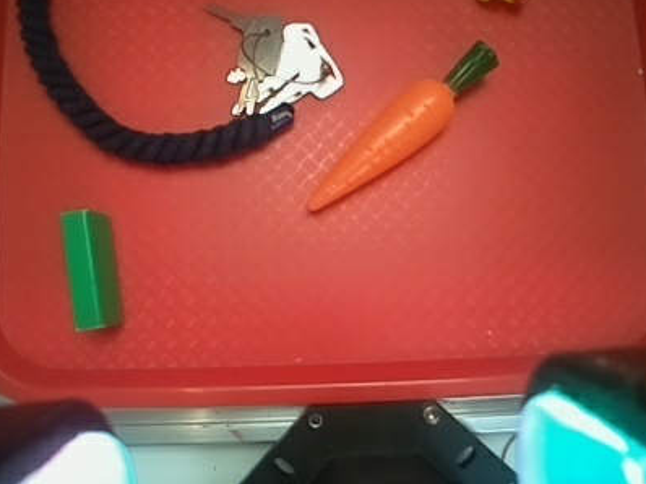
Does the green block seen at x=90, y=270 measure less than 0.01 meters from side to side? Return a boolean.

False

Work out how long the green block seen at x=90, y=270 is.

About 0.061 meters.

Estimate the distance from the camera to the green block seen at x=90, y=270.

About 0.269 meters.

